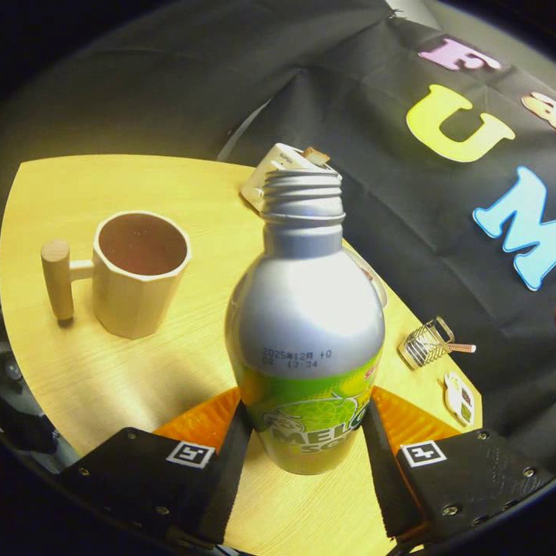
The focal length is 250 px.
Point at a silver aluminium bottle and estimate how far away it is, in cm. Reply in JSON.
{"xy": [303, 313], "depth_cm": 7.6}
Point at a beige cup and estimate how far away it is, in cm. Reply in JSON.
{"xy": [141, 249], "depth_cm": 22.9}
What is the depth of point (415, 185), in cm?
66.2
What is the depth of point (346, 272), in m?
0.085
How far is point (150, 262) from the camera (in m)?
0.242
